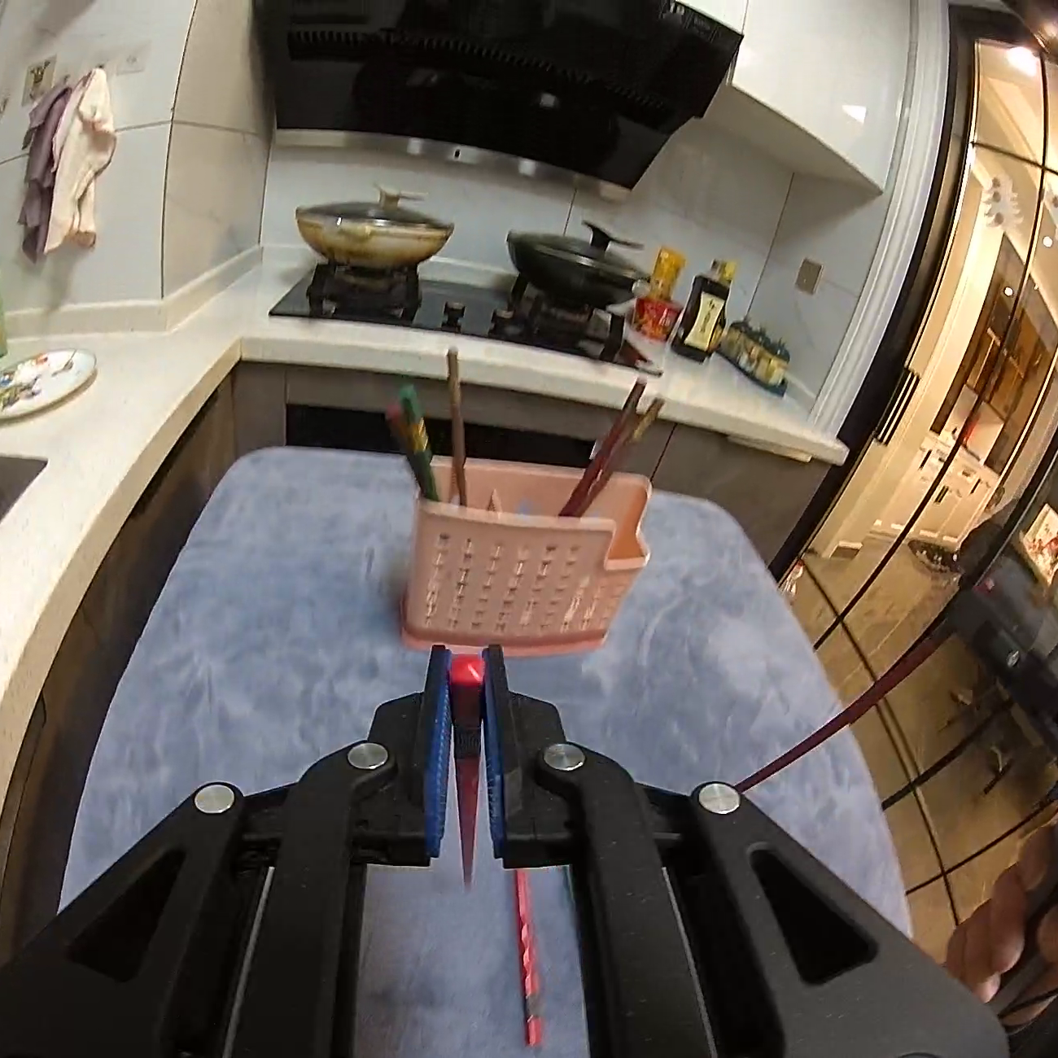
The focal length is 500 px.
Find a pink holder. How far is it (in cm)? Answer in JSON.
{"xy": [512, 574], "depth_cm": 35.5}
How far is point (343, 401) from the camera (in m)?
0.80
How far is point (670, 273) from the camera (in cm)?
117.5
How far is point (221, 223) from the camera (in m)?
0.79
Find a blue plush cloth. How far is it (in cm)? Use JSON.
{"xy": [268, 655], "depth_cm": 36.8}
